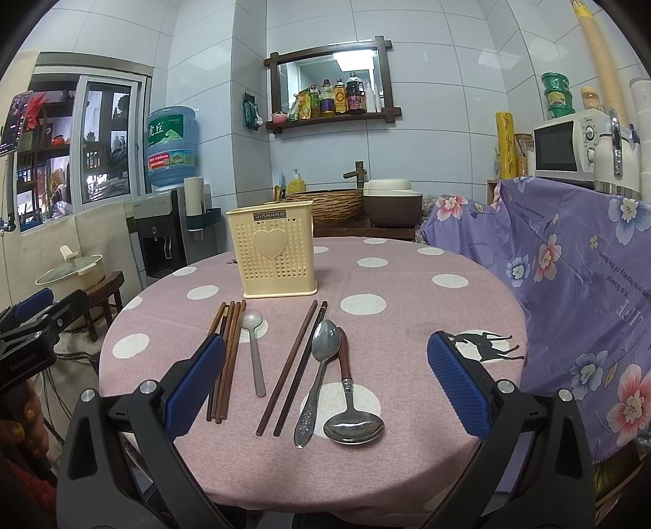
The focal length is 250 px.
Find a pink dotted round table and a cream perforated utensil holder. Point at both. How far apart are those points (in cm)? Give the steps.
Pink dotted round table: pixel (407, 285), depth: about 43.3 cm
Cream perforated utensil holder: pixel (274, 252), depth: about 40.3 cm
Difference in the image plane: about 23.8 cm
Depth difference = 43.3 - 40.3 = 3.0 cm
Straight-line distance = sqrt(difference in the image plane^2 + depth difference^2) = sqrt(23.8^2 + 3.0^2) = 24.0 cm
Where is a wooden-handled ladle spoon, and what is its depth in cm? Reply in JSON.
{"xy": [350, 399], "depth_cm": 20.3}
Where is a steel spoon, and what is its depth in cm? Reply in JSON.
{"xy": [322, 366], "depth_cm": 24.6}
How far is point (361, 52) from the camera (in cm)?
107.7
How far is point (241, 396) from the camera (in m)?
0.21
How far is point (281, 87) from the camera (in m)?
1.26
